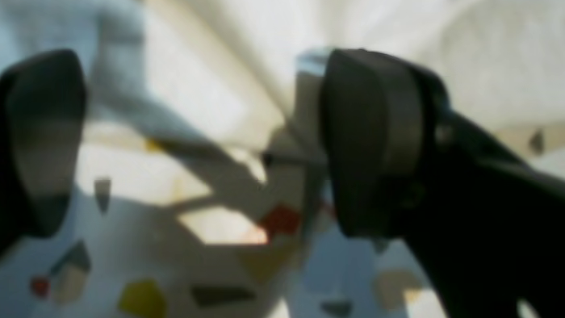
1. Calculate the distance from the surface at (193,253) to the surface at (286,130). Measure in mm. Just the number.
36
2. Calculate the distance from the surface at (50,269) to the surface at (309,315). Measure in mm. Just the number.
62
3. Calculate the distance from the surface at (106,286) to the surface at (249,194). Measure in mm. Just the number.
39
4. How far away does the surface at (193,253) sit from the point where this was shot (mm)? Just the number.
104
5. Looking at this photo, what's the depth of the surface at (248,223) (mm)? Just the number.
105
